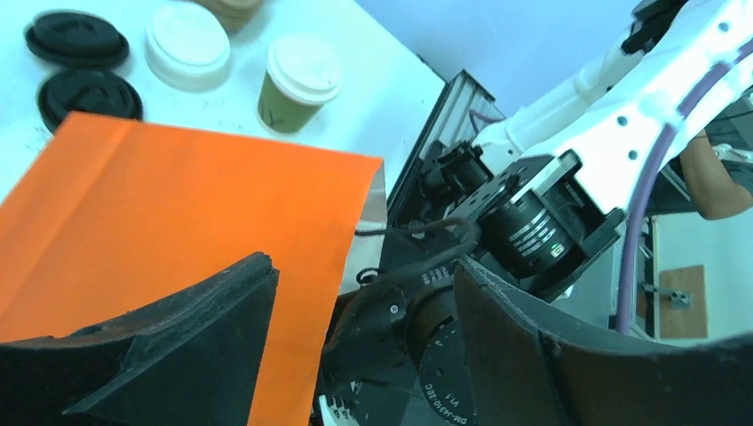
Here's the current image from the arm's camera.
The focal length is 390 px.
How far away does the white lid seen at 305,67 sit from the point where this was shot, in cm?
42.2 centimeters, roughly.

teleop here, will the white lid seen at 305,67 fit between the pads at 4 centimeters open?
No

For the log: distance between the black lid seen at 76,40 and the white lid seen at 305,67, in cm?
I get 23.1 centimeters.

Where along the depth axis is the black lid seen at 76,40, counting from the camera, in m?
Roughly 0.388 meters.

